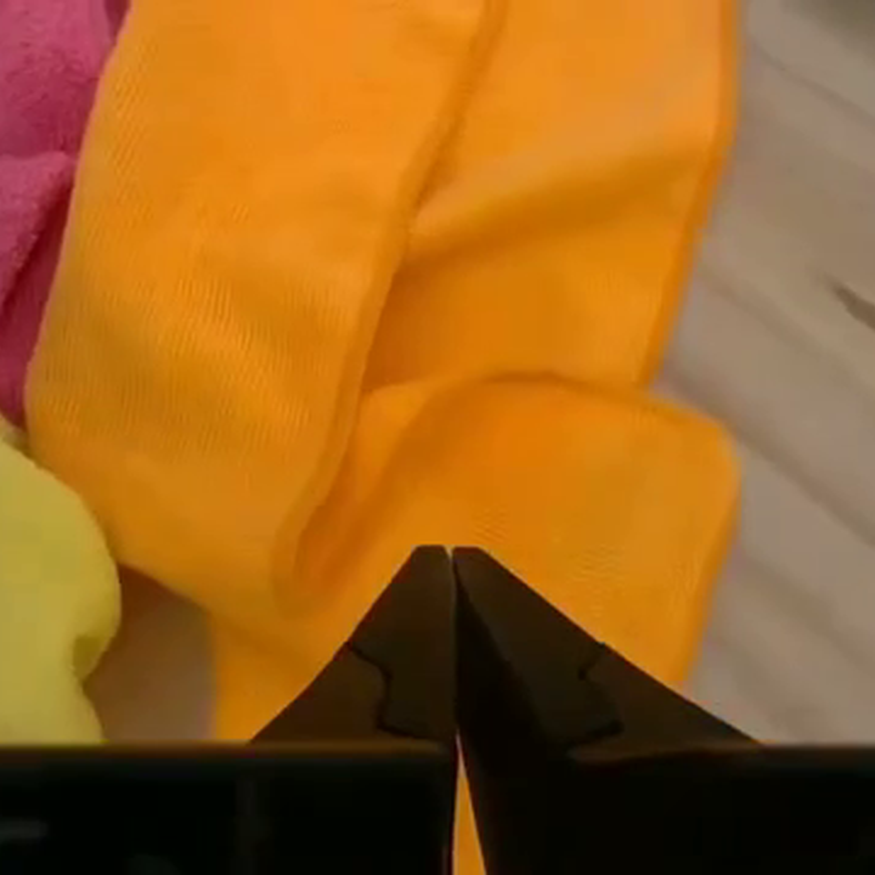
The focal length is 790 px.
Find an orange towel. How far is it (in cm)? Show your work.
Location: (399, 181)
Edges: (32, 369), (652, 369)
Apparent size = 652 − 32 = 620 px
Real size ≈ 18.3 cm
Distance = focal length × real size ÷ apparent size = 790 × 18.3 ÷ 620 = 23.3 cm
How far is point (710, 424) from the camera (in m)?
0.229
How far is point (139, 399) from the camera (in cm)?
22.2
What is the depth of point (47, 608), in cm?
19.7
